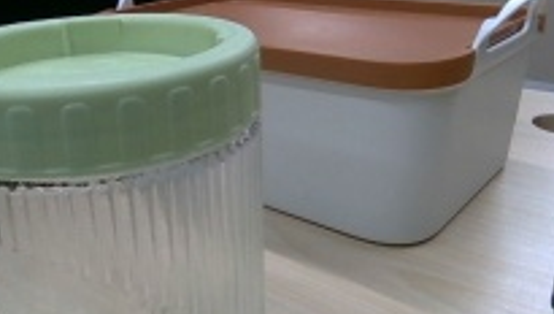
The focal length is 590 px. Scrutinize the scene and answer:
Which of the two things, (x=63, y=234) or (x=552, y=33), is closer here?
(x=63, y=234)

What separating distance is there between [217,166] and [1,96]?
44mm

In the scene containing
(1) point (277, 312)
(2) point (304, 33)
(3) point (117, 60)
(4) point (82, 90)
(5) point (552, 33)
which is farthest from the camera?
(5) point (552, 33)

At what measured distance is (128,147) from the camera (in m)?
0.106

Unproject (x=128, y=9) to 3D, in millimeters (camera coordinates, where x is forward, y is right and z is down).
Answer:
(409, -106, -105)

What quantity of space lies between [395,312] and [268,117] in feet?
0.393

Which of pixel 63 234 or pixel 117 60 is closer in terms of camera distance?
pixel 63 234

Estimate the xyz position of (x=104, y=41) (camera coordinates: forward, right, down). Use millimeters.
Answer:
(162, -49, -33)

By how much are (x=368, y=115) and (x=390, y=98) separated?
0.014 metres

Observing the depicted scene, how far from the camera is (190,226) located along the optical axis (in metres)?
0.120

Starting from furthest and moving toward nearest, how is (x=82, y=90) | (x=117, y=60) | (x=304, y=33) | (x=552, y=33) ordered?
(x=552, y=33) → (x=304, y=33) → (x=117, y=60) → (x=82, y=90)

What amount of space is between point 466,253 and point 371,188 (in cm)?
5.8

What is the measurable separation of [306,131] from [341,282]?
79 millimetres

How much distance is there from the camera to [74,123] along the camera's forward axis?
101 mm

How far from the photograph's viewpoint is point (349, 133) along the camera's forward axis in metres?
0.294

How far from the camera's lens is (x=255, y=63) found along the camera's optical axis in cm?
12.8

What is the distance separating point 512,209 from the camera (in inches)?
13.69

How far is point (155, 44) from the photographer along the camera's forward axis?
157 millimetres

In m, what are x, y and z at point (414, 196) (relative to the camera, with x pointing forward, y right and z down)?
(0.297, 0.066, 0.019)

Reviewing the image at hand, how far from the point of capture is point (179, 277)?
0.122 metres

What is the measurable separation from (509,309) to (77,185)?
0.715ft

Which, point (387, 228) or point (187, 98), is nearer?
point (187, 98)

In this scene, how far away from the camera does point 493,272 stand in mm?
291
